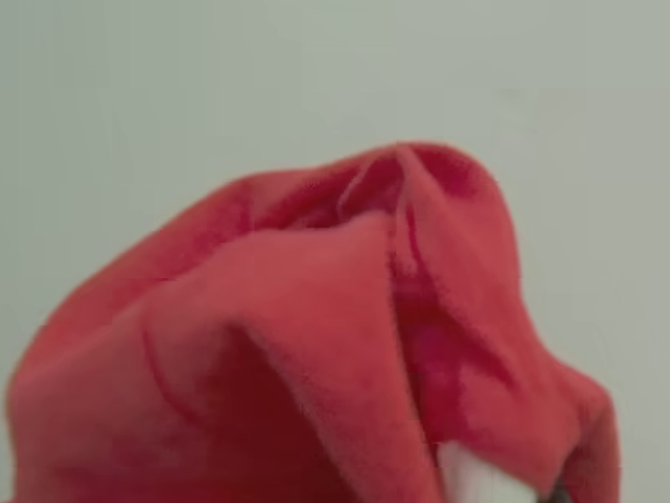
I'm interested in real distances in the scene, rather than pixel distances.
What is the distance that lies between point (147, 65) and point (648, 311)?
352 millimetres

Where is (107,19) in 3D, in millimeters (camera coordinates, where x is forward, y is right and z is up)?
(416, -110, 112)

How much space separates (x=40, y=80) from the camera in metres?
0.412

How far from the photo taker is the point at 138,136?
42.4cm

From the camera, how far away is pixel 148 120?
425 mm

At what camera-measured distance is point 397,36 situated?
446 millimetres

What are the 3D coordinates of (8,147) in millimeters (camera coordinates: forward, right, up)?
(412, -159, 48)

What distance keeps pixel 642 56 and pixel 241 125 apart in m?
0.254

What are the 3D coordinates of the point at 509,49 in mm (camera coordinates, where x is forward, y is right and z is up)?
(454, 105, 121)

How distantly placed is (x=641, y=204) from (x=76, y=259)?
35.0cm

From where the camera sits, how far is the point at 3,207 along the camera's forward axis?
41.4cm

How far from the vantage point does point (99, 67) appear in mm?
417

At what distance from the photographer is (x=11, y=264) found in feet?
1.368

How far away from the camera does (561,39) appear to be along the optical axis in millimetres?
456

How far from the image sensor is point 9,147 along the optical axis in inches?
16.22
